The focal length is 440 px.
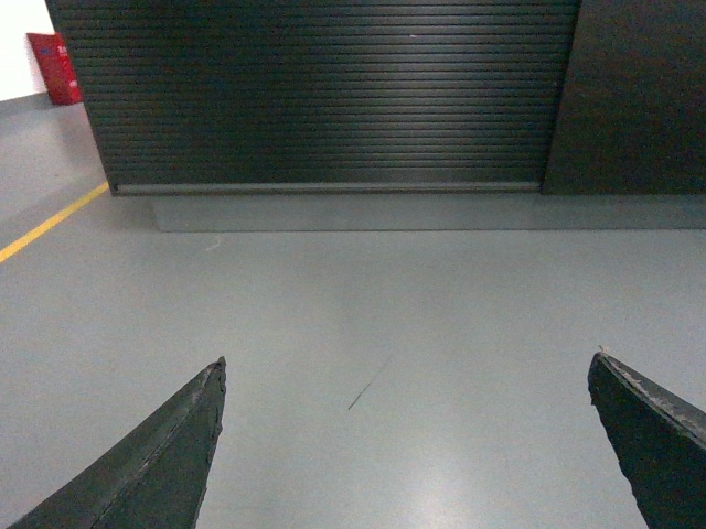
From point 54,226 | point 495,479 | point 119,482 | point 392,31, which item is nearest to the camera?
point 119,482

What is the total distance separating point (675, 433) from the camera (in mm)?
75

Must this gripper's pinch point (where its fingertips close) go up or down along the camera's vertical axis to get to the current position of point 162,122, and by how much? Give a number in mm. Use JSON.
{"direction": "up", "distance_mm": 440}

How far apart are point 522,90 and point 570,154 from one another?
24.2 cm

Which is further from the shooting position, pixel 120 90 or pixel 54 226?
pixel 54 226

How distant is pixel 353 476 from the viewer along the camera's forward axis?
0.727 meters

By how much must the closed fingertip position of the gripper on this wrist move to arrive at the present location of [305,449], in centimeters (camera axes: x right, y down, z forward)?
(-10.9, 28.5, 67.1)

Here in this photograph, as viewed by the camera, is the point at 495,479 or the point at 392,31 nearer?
the point at 495,479

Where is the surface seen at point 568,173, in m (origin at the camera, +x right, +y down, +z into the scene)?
(0.607, -0.295, 1.294)

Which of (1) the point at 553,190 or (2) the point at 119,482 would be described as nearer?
(2) the point at 119,482

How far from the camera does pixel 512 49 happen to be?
113.1 centimetres

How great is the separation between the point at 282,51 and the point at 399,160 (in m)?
0.421

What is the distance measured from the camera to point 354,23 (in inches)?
43.27

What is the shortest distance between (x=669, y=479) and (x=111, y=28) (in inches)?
54.96

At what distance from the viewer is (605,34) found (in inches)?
43.73

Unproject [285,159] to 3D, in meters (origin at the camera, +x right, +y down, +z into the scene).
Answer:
(-0.220, -0.329, 1.266)

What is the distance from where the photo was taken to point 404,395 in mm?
880

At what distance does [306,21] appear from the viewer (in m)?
1.094

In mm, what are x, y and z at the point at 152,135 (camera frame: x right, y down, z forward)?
(-586, -390, 1231)

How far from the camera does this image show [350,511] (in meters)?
0.674

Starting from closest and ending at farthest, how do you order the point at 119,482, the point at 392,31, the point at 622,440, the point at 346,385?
1. the point at 119,482
2. the point at 622,440
3. the point at 346,385
4. the point at 392,31

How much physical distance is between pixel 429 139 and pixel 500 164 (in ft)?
0.734

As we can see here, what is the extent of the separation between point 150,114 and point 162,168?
15.0 cm

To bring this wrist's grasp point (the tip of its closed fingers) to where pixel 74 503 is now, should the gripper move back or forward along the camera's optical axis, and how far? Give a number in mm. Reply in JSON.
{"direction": "back", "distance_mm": 38}

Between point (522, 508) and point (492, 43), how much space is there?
1055 millimetres

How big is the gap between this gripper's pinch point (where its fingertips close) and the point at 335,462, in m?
0.716

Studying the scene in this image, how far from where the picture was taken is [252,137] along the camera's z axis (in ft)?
4.062
